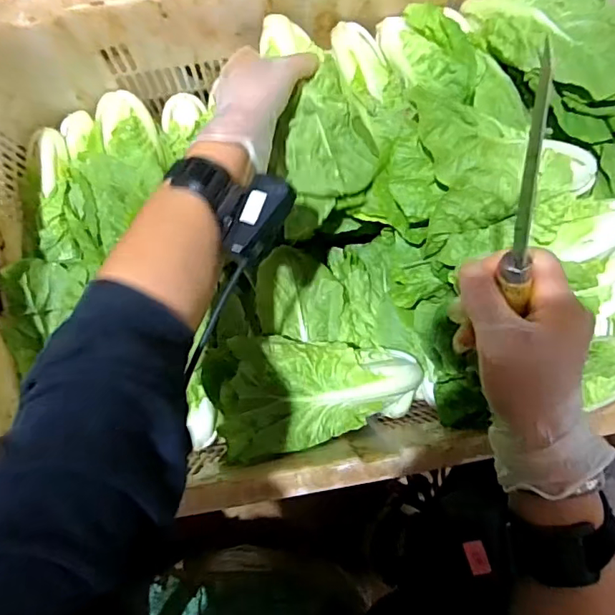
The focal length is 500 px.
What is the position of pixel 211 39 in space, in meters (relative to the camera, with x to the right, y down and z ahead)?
(-0.099, -0.277, 0.535)

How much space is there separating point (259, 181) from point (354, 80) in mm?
190

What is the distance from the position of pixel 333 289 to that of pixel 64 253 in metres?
0.294

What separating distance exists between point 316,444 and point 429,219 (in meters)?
0.241

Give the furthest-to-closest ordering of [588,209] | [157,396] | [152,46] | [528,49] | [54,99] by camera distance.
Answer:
[54,99], [152,46], [528,49], [588,209], [157,396]

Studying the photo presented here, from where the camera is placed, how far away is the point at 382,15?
538 millimetres

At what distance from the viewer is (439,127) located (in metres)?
0.404

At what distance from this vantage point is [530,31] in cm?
46.8

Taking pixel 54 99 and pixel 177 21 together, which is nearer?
pixel 177 21

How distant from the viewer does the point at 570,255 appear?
15.90 inches

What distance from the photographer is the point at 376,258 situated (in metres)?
0.580

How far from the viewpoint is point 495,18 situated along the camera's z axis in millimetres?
487

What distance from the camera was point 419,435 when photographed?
501 mm

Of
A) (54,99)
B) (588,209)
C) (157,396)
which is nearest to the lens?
(157,396)

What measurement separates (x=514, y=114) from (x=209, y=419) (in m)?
0.452

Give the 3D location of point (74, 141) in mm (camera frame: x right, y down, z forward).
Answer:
(-267, -189, 590)

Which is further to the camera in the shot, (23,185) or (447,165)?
(23,185)

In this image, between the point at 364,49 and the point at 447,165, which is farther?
the point at 364,49

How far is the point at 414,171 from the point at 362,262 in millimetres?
174

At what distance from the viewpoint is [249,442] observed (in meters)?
0.470

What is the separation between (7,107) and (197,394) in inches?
14.26

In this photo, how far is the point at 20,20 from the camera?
1.527 ft

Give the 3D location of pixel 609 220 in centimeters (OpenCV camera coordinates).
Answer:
(24.5, -7.0, 40.6)
